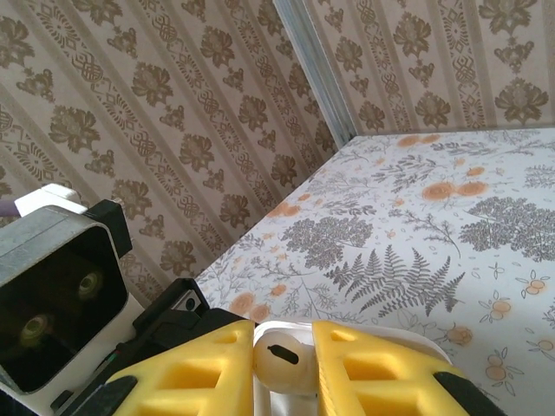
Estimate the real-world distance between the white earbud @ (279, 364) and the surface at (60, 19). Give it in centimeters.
roughly 59.5 centimeters

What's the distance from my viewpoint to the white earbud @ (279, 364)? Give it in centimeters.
Its depth is about 8.3 centimeters.

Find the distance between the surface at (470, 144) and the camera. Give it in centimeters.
It's 51.0 centimeters away.

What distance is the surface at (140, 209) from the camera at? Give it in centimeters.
The camera is 57.9 centimeters from the surface at (140, 209).

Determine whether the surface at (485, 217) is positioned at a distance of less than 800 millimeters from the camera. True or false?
true

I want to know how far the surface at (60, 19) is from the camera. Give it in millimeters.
It's 482 millimeters away.

